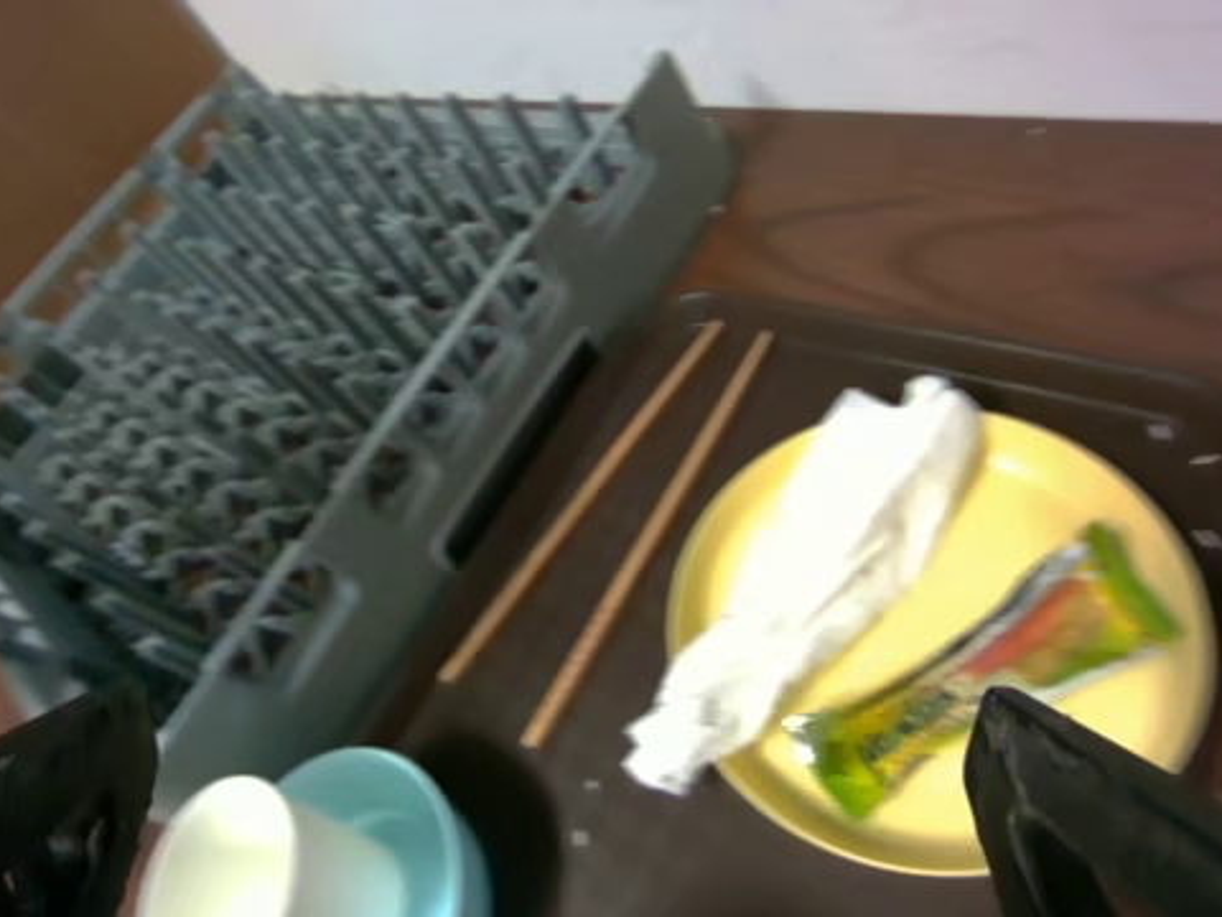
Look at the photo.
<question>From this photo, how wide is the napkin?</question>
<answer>5.4 centimeters.</answer>
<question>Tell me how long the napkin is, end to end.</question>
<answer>18.9 centimeters.</answer>
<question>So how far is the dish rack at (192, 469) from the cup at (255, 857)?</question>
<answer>32.1 centimeters.</answer>
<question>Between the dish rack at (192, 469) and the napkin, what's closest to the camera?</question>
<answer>The napkin.</answer>
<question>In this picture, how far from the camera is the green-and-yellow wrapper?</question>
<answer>29.3 centimeters.</answer>
